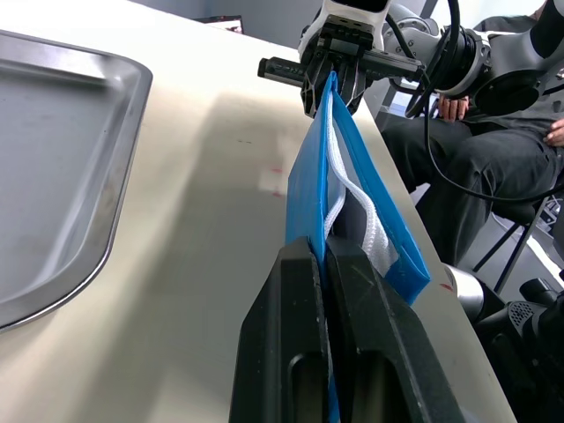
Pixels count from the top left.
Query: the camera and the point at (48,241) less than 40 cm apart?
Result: Yes
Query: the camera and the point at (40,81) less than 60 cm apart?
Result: Yes
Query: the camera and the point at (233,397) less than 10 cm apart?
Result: Yes
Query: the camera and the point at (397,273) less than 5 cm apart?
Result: No
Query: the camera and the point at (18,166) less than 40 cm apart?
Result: Yes
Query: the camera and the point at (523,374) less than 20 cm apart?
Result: No
